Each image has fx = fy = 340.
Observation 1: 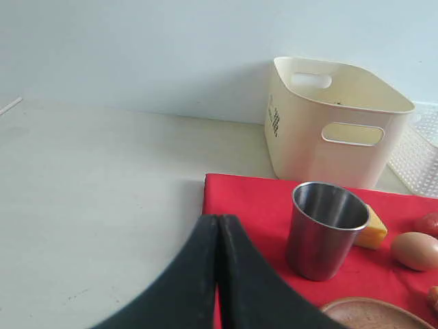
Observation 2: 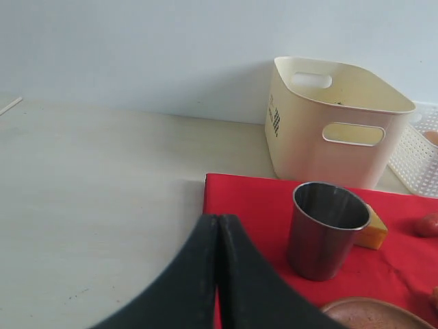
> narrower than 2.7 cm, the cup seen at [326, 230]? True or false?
False.
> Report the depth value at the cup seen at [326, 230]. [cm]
Roughly 31.1 cm from the viewpoint.
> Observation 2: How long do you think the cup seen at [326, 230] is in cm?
I'd say 9.6 cm.
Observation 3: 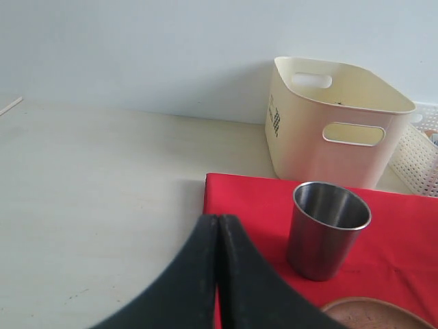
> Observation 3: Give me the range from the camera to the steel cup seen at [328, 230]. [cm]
Estimated at 30.5 cm.
